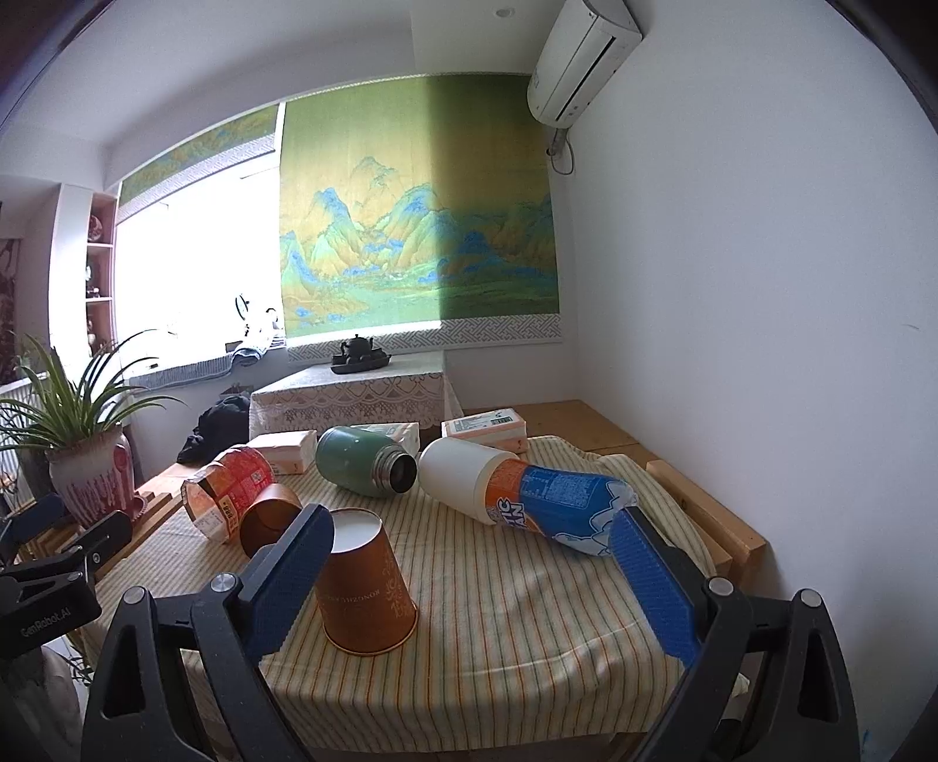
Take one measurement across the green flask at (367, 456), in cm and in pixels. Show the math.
True size ≈ 7.6 cm
Opposite edges: (358, 495), (374, 431)
Apparent size = √((374 − 358)² + (495 − 431)²) = 66 px
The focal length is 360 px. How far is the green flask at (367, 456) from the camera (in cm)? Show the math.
Depth = focal length × true size ÷ apparent size = 360 × 7.6 ÷ 66 = 41.5 cm
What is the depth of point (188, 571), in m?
0.25
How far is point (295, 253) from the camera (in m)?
1.62
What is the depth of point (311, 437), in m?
0.53
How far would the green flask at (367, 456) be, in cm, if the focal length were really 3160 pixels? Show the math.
Depth = focal length × true size ÷ apparent size = 3160 × 7.6 ÷ 66 = 363.9 cm
